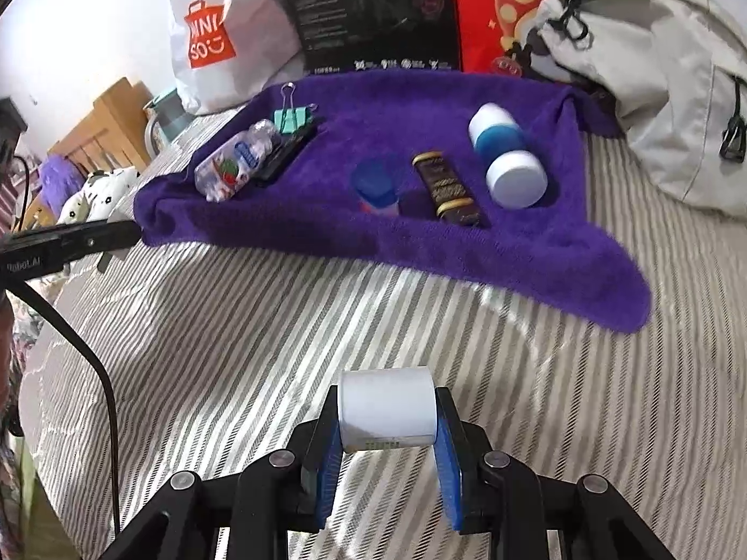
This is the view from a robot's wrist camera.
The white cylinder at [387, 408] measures 0.031 metres across.
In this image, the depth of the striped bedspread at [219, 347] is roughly 0.189 metres.
